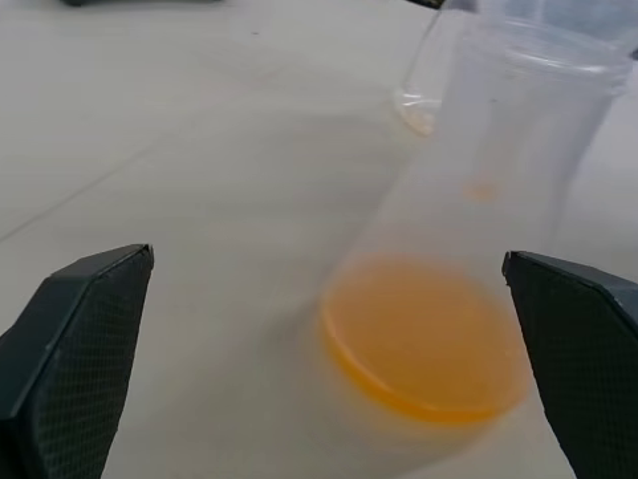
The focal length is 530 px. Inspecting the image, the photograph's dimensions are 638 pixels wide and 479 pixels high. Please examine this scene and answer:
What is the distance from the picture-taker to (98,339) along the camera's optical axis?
7.2 cm

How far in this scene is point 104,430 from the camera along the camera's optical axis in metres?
0.07

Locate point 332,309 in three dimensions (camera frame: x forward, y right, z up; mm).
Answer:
(231, 5, -31)

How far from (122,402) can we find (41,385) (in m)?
0.03

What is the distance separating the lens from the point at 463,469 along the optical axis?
7.08 inches

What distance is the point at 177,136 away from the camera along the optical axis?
13.58 inches

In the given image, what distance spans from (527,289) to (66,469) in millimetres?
79

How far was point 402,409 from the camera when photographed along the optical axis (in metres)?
0.20

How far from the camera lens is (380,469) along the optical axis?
0.576ft

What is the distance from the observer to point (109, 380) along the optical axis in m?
0.08

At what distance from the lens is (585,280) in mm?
80

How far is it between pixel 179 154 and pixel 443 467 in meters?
0.23

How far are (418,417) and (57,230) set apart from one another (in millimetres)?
185

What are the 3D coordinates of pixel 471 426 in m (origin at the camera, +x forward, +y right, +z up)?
(0.196, 0.056, -0.069)

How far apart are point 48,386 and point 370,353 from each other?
0.17m

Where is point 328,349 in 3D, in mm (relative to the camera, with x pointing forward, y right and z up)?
(213, 3, -45)

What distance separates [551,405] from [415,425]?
114mm

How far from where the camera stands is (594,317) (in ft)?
0.25
